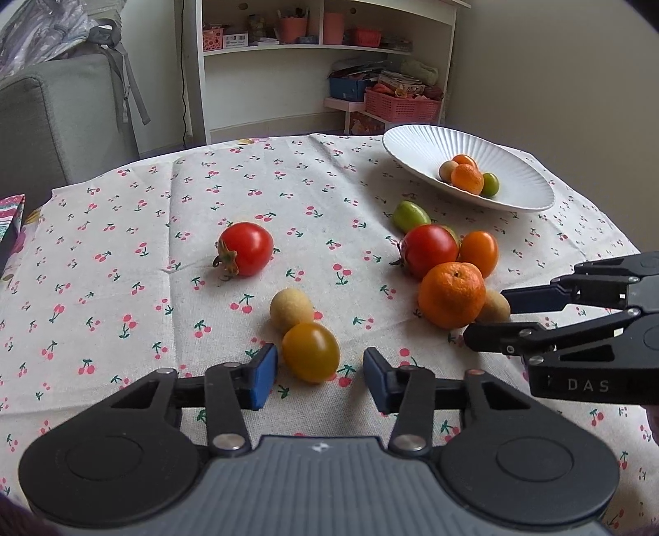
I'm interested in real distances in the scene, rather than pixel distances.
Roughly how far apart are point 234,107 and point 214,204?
1.108 metres

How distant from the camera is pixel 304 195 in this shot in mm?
287

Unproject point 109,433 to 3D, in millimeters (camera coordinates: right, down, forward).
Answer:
(-48, 35, 52)

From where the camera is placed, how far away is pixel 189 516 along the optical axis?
3.6cm

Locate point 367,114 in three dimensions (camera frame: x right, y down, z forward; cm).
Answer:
(20.1, -71.3, 115.4)

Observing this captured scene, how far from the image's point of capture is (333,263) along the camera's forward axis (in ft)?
0.729

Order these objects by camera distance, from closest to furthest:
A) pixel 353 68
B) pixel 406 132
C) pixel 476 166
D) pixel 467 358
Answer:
pixel 467 358 < pixel 476 166 < pixel 406 132 < pixel 353 68

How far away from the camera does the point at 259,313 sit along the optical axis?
18.9 cm

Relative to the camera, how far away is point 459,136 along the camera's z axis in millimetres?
365

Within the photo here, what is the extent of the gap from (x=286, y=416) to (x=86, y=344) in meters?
0.143

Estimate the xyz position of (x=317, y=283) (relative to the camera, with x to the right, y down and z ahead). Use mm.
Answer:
(-2, 1, 208)

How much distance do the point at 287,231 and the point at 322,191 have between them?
6.9 cm

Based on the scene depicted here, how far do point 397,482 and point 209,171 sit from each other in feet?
1.129

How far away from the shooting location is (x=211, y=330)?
6.94 inches

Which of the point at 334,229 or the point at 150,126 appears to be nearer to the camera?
the point at 334,229

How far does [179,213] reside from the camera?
259mm

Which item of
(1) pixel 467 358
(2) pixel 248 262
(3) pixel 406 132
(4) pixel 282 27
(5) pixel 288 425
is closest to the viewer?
(5) pixel 288 425

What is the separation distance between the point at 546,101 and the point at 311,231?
1159 mm

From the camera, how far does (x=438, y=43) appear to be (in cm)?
93.0

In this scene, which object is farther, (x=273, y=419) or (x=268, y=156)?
(x=268, y=156)

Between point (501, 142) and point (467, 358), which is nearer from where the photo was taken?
point (467, 358)

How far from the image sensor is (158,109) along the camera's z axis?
0.916 m

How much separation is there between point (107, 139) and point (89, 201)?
0.344 meters
